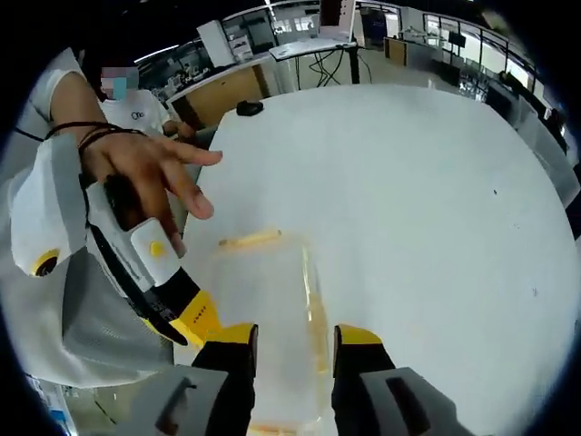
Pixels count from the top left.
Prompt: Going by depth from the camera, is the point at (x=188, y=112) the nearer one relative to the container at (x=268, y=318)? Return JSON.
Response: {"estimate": false}

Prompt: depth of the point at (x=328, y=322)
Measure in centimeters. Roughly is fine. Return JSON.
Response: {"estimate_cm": 19}

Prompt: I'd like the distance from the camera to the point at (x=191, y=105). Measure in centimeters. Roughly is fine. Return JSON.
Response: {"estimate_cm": 140}

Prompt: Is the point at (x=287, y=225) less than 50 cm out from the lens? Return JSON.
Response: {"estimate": true}

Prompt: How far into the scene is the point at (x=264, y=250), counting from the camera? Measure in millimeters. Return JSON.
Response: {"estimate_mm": 248}

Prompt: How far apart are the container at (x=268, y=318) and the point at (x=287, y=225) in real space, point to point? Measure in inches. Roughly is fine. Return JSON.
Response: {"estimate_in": 5}

